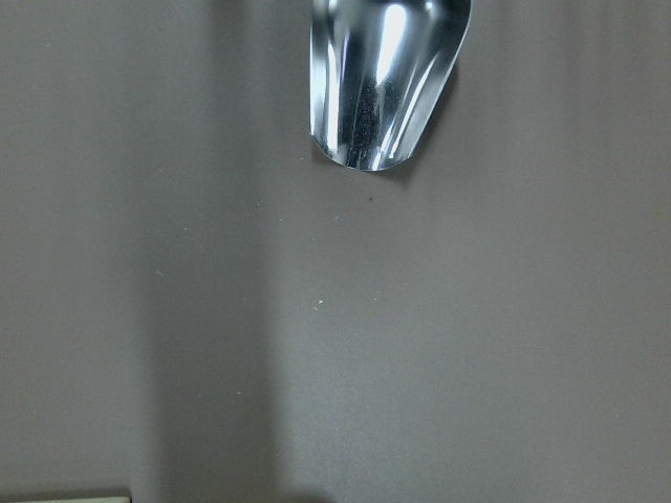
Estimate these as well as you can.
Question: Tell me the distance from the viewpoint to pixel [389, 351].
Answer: around 34.4 cm

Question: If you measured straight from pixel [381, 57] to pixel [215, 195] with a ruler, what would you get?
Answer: around 14.4 cm

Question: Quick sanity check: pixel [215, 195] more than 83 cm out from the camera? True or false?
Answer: false

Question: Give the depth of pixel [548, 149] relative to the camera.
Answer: around 33.7 cm

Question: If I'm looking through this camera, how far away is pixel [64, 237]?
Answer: around 34.1 cm

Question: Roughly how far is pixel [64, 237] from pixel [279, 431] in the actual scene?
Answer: around 20.5 cm

